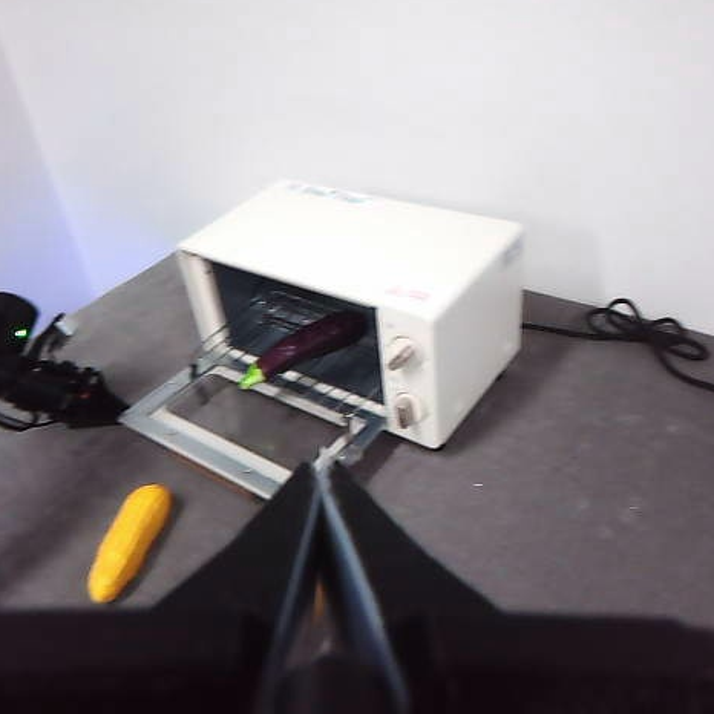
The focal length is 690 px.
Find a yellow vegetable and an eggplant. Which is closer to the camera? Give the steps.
Yellow vegetable: at (131, 541), depth ≈ 69.5 cm
Eggplant: at (311, 342), depth ≈ 79.6 cm
Comparison: 69.5 < 79.6
Closer to the camera: yellow vegetable
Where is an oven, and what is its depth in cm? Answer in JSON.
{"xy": [434, 293], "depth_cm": 67.6}
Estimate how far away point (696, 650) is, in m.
0.055
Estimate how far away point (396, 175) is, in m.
1.027
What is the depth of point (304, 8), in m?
0.968
